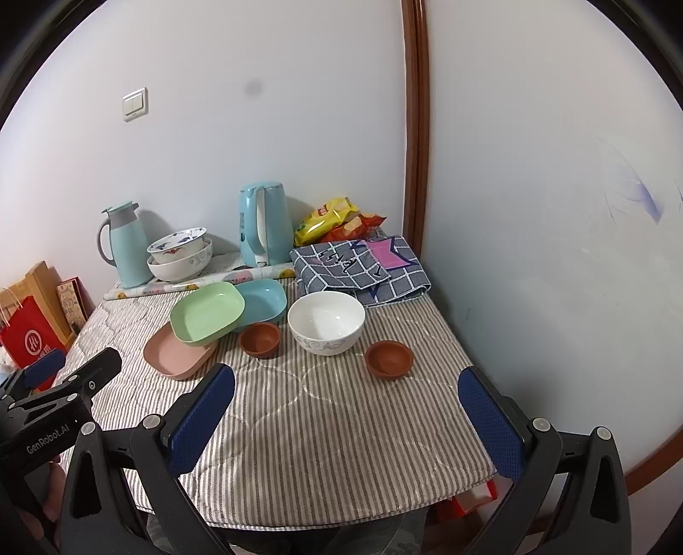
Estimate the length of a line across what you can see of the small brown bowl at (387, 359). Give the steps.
Physical size ≈ 7.4 cm
Opposite edges: (364, 359), (413, 359)
Apparent size = 413 - 364 = 49 px
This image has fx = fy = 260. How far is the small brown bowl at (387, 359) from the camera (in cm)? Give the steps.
Distance = focal length * physical size / apparent size = 260 * 7.4 / 49 = 39.3 cm
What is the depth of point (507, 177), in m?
0.382
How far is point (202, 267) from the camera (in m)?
0.603
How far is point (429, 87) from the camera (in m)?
0.532
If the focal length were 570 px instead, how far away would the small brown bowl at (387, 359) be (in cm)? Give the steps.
Distance = focal length * physical size / apparent size = 570 * 7.4 / 49 = 86.1 cm
